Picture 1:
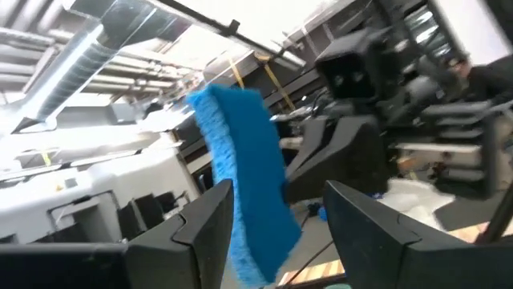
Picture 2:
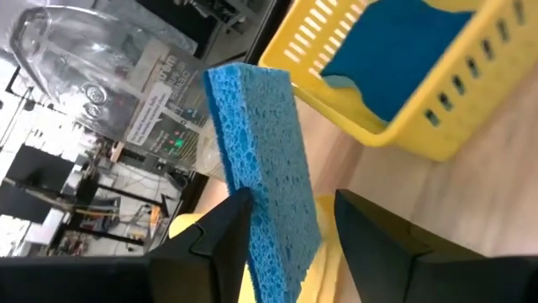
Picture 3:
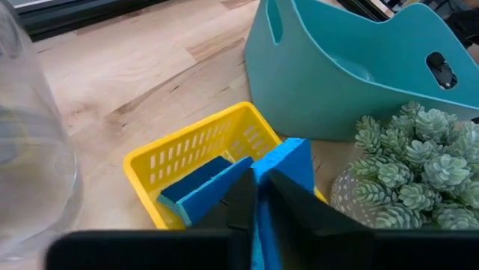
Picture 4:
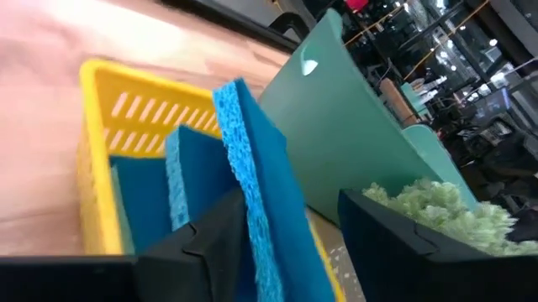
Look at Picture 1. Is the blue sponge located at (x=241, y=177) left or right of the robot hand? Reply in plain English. The blue sponge located at (x=241, y=177) lies to the gripper's left.
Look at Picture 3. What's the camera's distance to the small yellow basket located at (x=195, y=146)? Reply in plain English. The small yellow basket located at (x=195, y=146) is at a depth of 19.3 centimetres.
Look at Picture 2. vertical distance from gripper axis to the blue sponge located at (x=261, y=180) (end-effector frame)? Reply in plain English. From the hand camera's perspective, the blue sponge located at (x=261, y=180) is offset from the gripper centerline by 0.7 centimetres up.
